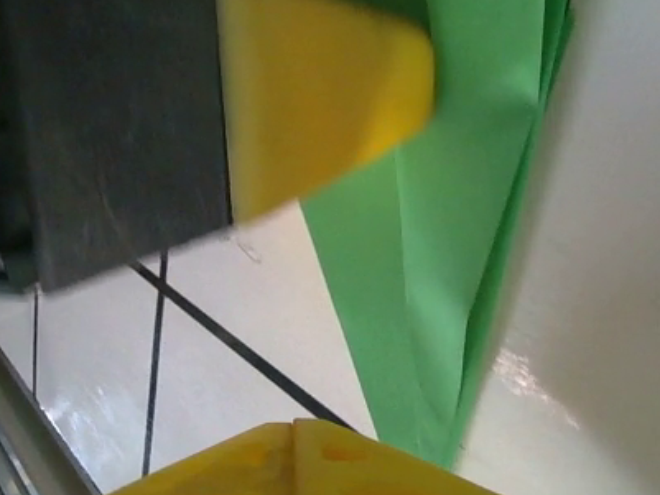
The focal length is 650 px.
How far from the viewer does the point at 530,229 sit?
104 millimetres

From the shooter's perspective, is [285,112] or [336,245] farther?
[336,245]

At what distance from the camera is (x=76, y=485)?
263mm

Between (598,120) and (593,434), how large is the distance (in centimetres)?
4.7

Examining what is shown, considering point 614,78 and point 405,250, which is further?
point 405,250

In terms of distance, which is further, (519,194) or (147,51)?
(519,194)

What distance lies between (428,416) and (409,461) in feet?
0.152

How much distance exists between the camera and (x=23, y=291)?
0.344 feet

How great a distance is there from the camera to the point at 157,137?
8.7 centimetres

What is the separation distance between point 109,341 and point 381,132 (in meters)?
0.155

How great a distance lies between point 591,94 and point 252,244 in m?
0.086

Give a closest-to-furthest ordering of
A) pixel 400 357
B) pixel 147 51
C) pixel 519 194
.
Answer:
pixel 147 51 < pixel 519 194 < pixel 400 357

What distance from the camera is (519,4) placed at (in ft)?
0.320

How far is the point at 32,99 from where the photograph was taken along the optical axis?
0.281 ft

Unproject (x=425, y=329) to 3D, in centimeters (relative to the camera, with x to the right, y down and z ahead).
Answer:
(1.7, 1.5, 12.1)

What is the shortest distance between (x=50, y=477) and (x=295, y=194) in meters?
0.249

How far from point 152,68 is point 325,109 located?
0.082 feet

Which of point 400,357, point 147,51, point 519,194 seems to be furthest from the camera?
point 400,357

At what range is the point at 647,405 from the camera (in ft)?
0.312

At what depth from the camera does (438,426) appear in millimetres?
122

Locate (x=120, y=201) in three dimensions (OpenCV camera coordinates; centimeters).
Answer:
(-3.0, -0.7, 9.1)

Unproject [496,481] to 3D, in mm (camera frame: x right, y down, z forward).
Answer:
(28, 40, 115)

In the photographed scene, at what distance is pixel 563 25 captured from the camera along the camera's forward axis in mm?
95
